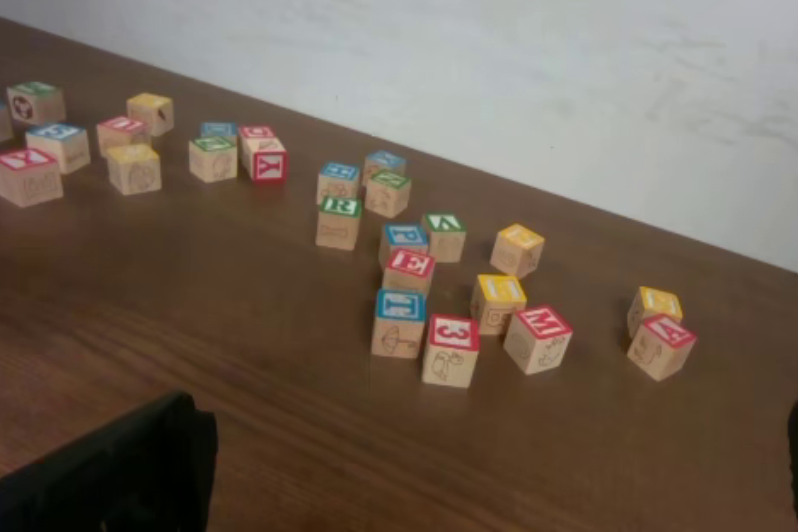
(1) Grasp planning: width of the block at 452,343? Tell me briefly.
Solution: The width across the block at 452,343 works out to 3.0 cm.
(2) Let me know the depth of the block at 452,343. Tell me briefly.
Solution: The estimated depth of the block at 452,343 from the camera is 33.0 cm.
